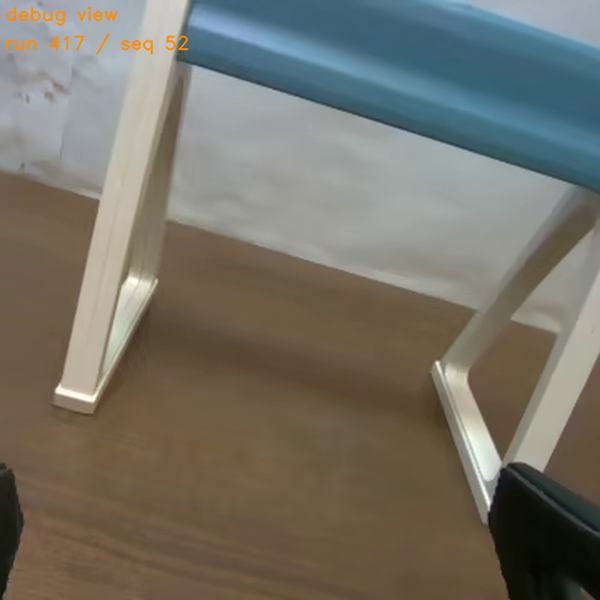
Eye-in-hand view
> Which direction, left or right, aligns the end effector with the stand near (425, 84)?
Right.
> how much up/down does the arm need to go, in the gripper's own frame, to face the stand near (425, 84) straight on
42 mm up.
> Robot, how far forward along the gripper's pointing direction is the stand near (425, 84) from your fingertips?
244 mm.
